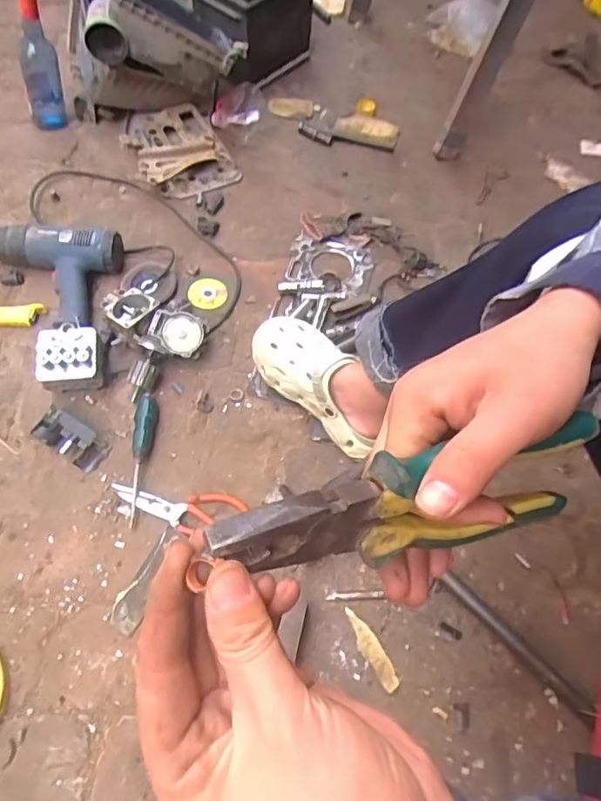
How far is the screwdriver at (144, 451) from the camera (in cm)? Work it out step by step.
Opposite edges: (146, 392), (134, 527)
Real size parallel to the image plane ≈ 18.8 cm
Apparent size = √((146 - 134)² + (527 - 392)²) = 136 px
Focal length ≈ 540 px
Distance = focal length × real size / apparent size = 540 × 18.8 / 136 = 74.6 cm
